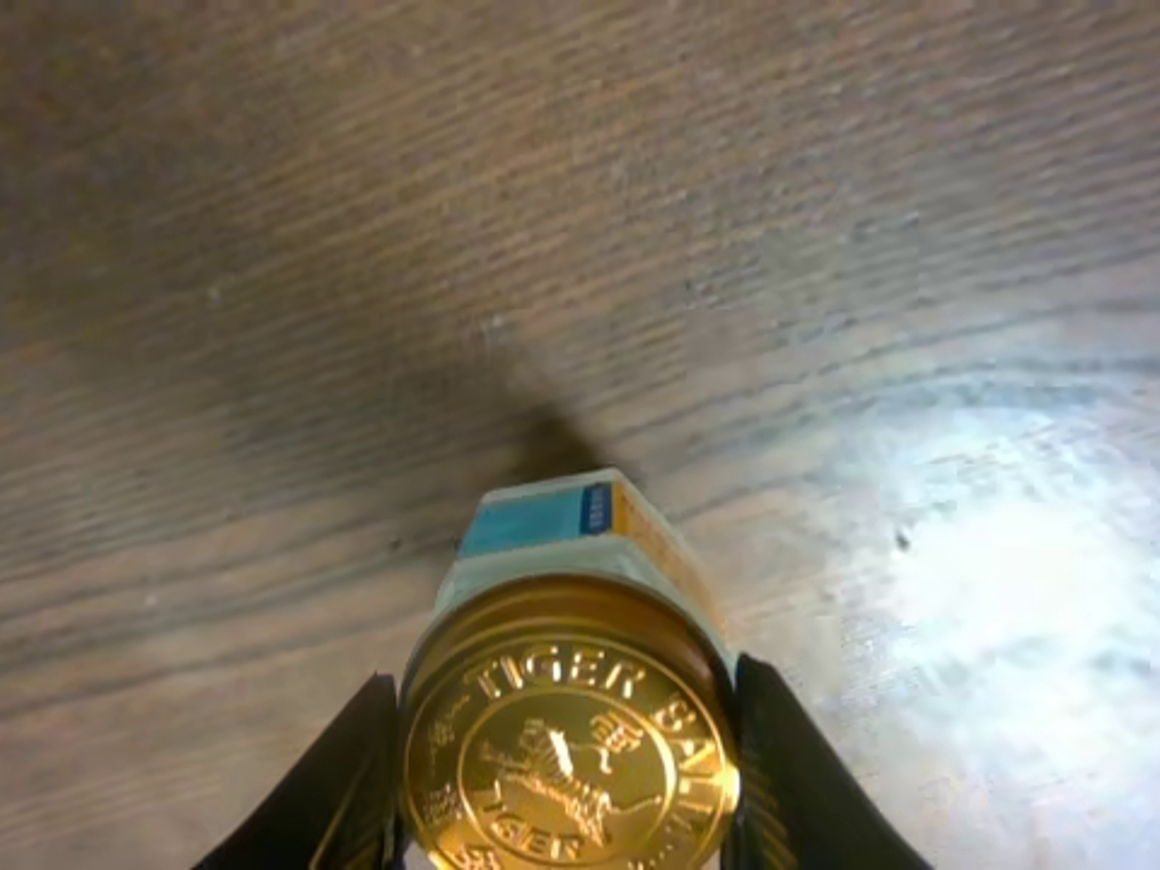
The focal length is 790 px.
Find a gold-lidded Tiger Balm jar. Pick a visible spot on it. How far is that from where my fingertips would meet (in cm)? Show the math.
Where the fingertips would meet: pixel (523, 720), depth ~ 9.5 cm
Gold-lidded Tiger Balm jar: pixel (566, 685), depth ~ 7.7 cm
Ahead = object depth - fingertip depth = 7.7 - 9.5 = -1.8 cm
Right of the fingertips ~ 0.4 cm
Down from the fingertips ~ -1.0 cm
Distance = sqrt(ahead**2 + right**2 + down**2) = sqrt((-1.8)**2 + 0.4**2 + (-1.0)**2) = 2.1 cm
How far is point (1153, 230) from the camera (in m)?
0.122
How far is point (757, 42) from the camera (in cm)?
11.5
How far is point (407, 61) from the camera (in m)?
0.117
